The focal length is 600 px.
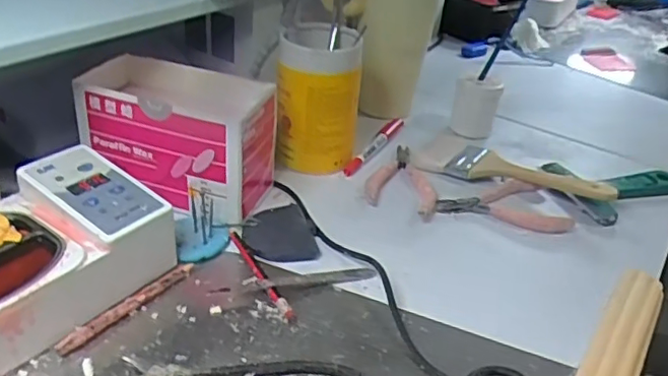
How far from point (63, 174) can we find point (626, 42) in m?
0.998

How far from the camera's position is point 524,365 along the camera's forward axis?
422 mm

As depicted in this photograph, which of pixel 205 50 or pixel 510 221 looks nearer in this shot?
pixel 510 221

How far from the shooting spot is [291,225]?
1.699ft

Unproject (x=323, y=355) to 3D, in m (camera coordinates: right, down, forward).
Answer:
(-0.007, 0.115, 0.412)

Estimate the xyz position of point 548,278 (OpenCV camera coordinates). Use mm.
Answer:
(199, 84, 554)

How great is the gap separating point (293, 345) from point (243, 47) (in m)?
0.333

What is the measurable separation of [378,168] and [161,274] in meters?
0.254

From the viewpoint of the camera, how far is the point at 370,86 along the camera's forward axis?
2.281 feet

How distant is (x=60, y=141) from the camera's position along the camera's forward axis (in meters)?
0.520

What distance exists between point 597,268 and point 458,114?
23.6 centimetres

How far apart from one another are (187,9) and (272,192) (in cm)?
18.1

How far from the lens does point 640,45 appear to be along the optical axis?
1.066 metres

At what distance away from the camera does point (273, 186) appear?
0.579 metres

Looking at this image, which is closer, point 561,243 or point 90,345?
point 90,345

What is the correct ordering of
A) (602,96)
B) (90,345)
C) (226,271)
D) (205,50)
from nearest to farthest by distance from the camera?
(90,345)
(226,271)
(205,50)
(602,96)

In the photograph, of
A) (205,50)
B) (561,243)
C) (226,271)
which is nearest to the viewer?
(226,271)

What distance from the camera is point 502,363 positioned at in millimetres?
417

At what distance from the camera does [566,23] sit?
1.144 meters

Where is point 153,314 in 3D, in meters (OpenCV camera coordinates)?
(-0.129, 0.090, 0.428)

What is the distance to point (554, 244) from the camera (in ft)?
1.786

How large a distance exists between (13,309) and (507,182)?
1.506 feet

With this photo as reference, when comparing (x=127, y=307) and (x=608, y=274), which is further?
(x=608, y=274)
